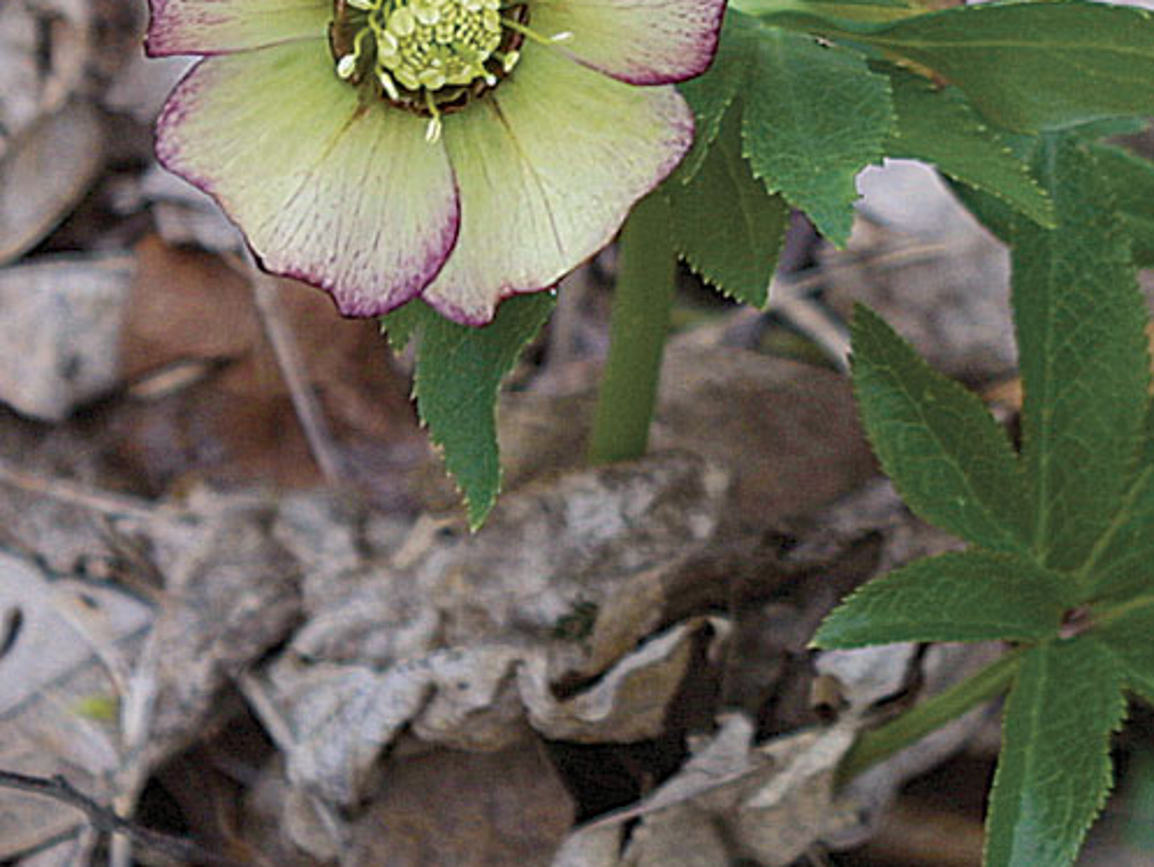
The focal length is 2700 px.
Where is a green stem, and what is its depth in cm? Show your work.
Position in the image: (636, 334)
Edges: (615, 462), (659, 193)
Size in pixels = sqrt((659 - 615)^2 + (462 - 193)^2) = 273 px
Actual size: about 2.9 cm
Depth = focal length * actual size / size in pixels = 2700 * 2.9 / 273 = 28.7 cm
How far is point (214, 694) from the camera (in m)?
0.319
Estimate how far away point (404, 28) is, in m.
0.241
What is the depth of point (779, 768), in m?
0.296
